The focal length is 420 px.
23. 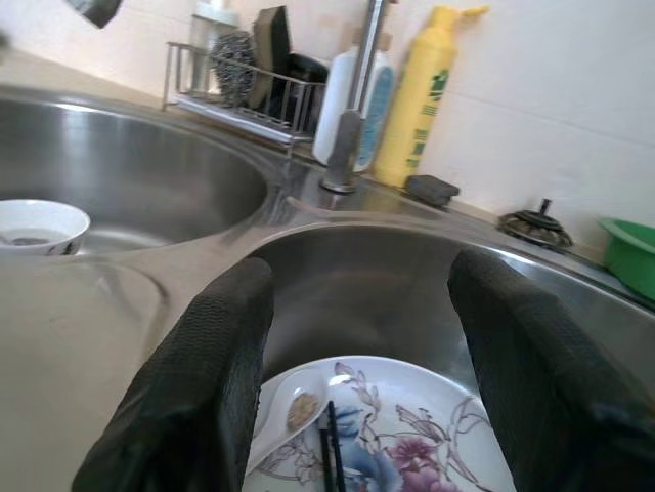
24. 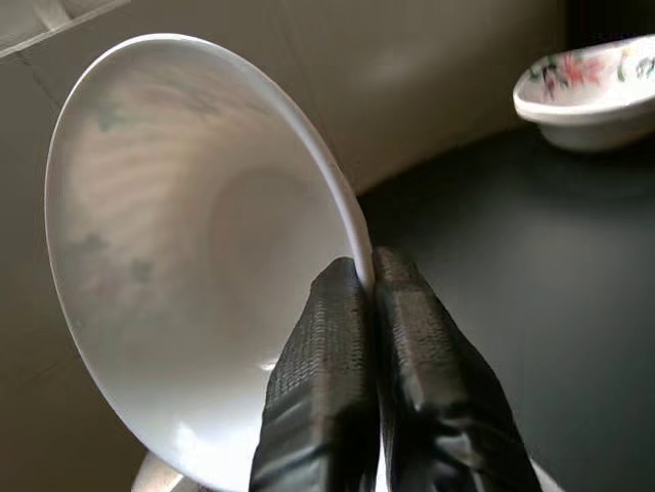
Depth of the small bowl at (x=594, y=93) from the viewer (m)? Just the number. 0.395
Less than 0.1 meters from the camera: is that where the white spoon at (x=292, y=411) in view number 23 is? nope
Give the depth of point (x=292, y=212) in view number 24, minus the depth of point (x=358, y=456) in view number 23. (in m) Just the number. -0.148
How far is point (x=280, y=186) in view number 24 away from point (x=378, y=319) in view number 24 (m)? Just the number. 0.085
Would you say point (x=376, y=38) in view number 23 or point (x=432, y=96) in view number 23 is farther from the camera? point (x=432, y=96) in view number 23
